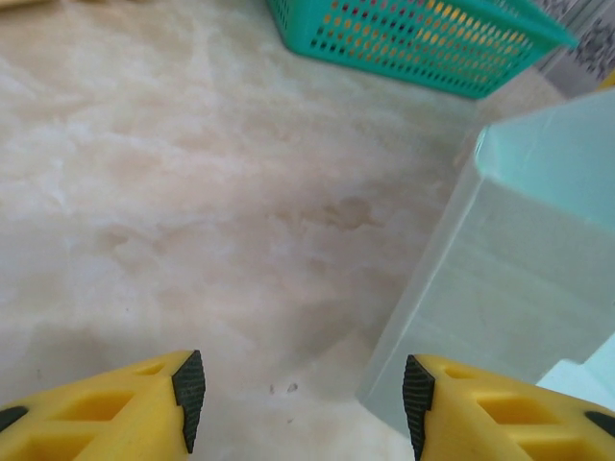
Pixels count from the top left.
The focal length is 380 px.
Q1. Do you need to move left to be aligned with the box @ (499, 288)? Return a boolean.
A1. False

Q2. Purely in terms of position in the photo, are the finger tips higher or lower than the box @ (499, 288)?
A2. Lower

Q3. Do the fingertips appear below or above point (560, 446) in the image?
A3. Above

